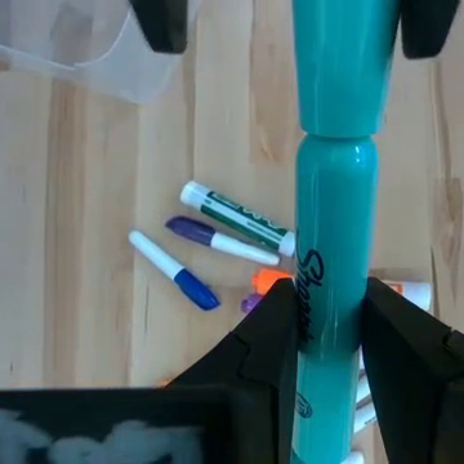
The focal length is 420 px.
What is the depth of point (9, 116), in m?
0.346
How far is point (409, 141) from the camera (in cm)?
30.6
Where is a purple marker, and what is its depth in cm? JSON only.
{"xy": [184, 226], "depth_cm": 30.8}
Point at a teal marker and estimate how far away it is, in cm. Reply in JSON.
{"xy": [344, 27], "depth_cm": 6.5}
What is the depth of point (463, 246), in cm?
29.4
